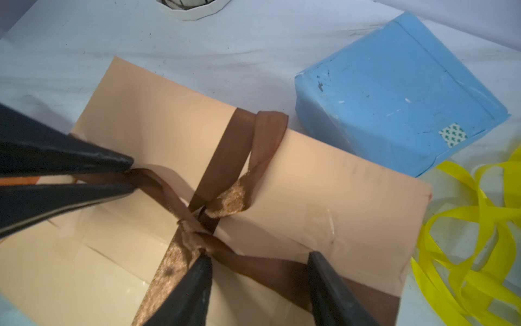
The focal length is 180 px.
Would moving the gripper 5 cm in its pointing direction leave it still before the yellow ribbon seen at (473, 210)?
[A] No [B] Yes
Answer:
[B] Yes
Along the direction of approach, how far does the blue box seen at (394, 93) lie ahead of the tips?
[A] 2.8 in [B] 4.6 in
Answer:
[B] 4.6 in
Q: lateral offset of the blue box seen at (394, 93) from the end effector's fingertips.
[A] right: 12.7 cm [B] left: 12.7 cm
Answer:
[A] right: 12.7 cm
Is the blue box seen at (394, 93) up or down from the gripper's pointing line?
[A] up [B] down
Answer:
[A] up
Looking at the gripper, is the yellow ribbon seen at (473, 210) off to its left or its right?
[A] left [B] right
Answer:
[B] right
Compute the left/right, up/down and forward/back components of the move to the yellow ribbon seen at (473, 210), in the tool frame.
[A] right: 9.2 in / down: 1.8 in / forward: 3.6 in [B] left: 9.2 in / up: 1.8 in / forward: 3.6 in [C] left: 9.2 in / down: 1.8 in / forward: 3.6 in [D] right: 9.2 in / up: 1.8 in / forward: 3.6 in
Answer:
[A] right: 9.2 in / down: 1.8 in / forward: 3.6 in
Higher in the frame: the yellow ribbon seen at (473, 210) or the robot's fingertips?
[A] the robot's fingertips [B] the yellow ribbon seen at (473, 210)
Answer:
[B] the yellow ribbon seen at (473, 210)
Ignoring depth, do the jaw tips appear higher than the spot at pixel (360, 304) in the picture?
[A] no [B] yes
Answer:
[B] yes
